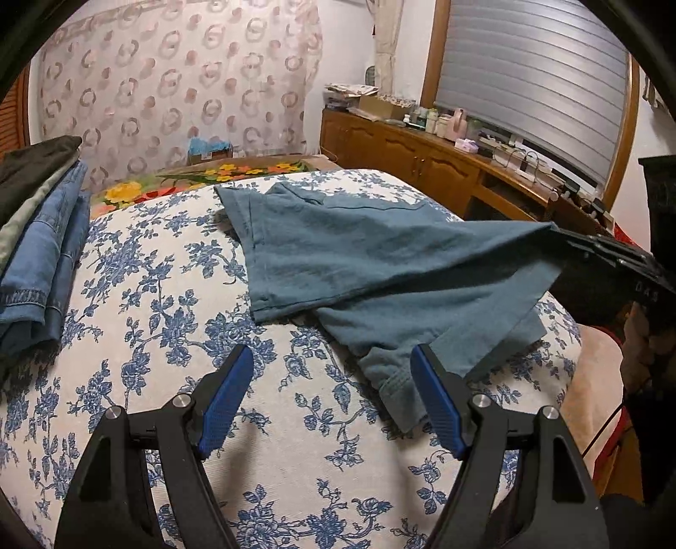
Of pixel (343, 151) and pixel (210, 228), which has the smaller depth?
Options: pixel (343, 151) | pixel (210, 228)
pixel (210, 228)

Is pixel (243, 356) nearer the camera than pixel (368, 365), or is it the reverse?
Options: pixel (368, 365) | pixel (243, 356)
pixel (243, 356)

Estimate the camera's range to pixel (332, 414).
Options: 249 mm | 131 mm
131 mm

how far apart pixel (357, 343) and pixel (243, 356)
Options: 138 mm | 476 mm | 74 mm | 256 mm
74 mm

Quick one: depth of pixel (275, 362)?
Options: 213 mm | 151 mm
151 mm

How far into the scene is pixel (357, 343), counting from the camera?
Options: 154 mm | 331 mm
154 mm

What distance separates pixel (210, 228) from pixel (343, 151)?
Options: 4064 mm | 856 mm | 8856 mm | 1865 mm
1865 mm

